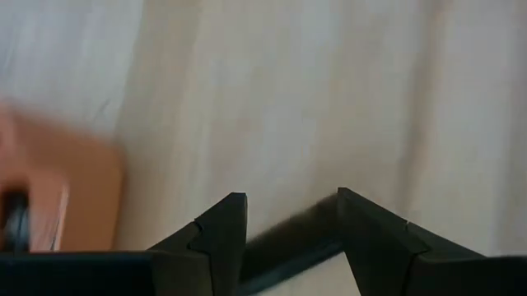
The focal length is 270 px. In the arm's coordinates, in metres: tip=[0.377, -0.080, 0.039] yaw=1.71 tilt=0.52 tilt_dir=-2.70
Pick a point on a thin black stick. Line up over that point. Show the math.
Thin black stick: pixel (288, 242)
Where the gripper would land: (297, 195)
Error right in the image ≈ -0.006 m
Error up in the image ≈ -0.027 m
Image right, in the arm's axes = (cos(yaw), sin(yaw)) = (cos(1.71), sin(1.71)) = (-0.139, 0.990)
Image up, in the arm's axes = (-sin(yaw), cos(yaw)) = (-0.990, -0.139)
Move = error right × image right + error up × image up = -0.006 × (-0.139, 0.990) + (-0.027) × (-0.990, -0.139) = (0.028, -0.002) m
Goal = tip + move = (0.377, -0.080) + (0.028, -0.002) = (0.405, -0.082) m
Distance to move = √(0.028² + (-0.002)²) = 0.028 m
Lined up to begin with (within 0.02 m)? 0.028 ≥ 0.02, so no
